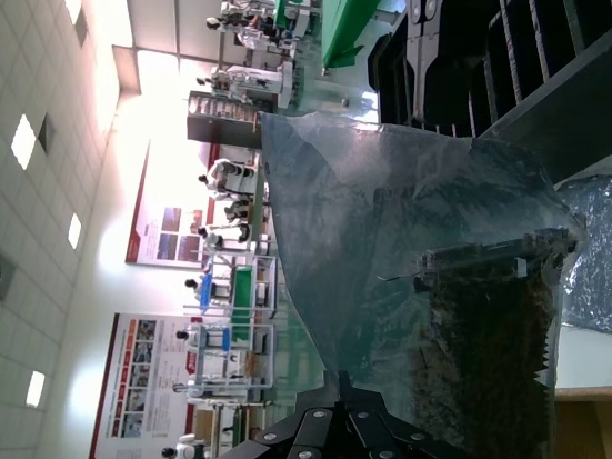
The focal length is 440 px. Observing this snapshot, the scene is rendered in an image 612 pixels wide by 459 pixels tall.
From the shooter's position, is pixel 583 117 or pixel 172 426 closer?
pixel 583 117

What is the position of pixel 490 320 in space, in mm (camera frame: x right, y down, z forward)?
(89, 44, 207)

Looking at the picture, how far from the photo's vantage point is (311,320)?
0.192 metres

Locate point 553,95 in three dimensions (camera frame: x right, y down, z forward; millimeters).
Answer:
(203, -110, 347)

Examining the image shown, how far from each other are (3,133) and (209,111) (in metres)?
3.503

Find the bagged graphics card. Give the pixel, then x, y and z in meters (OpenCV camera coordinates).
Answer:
(490, 362), at (0.088, 0.064, 0.205)

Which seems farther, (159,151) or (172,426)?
(159,151)

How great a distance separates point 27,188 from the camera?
526.8 centimetres

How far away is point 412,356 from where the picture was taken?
199mm

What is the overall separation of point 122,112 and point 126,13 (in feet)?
5.836

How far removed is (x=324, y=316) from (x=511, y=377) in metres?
0.097

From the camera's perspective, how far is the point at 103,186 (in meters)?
7.831

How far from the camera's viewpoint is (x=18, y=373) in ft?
18.041

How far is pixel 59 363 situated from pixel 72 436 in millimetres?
1064

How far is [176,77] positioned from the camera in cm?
816.3

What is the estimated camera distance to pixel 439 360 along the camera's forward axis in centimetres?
20.1

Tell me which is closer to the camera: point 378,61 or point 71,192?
point 378,61

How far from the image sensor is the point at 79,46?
636.9cm
